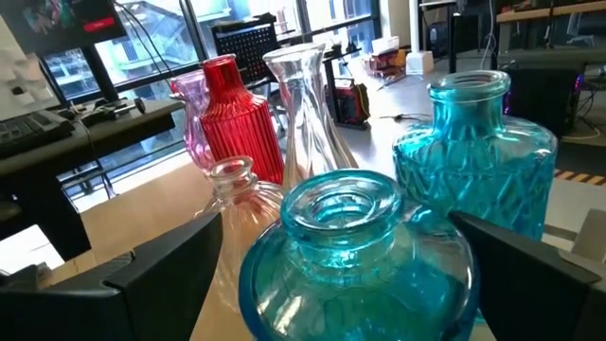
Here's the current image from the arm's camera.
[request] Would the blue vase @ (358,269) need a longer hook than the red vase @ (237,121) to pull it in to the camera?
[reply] no
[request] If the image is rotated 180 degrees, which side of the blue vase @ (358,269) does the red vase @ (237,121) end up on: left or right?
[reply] right
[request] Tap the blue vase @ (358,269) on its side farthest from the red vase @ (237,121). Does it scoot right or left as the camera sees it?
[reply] left
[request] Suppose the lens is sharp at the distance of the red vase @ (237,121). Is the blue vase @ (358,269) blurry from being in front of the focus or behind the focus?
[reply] in front of the focus
